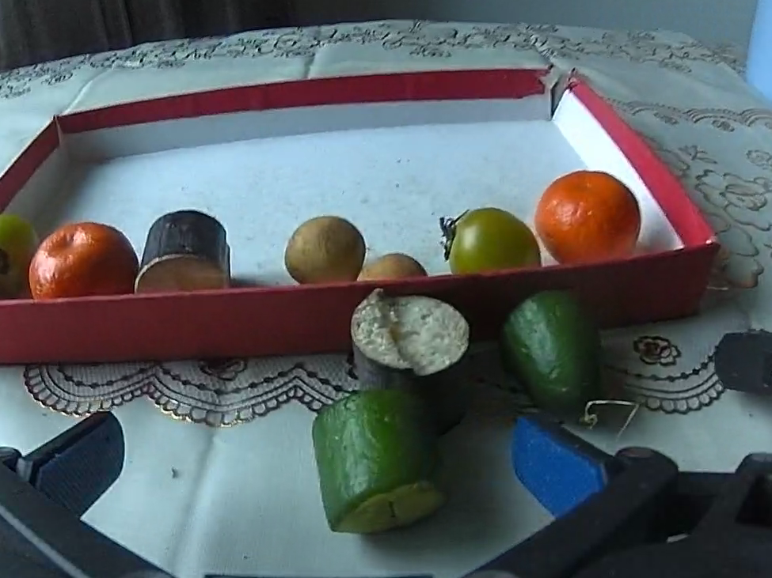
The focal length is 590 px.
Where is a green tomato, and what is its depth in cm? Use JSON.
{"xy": [487, 238], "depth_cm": 20.9}
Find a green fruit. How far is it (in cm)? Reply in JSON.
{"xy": [549, 334], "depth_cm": 17.2}
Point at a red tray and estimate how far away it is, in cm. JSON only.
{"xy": [492, 134], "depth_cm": 33.5}
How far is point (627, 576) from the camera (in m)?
0.057
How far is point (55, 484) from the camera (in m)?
0.103
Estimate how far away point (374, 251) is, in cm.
25.5
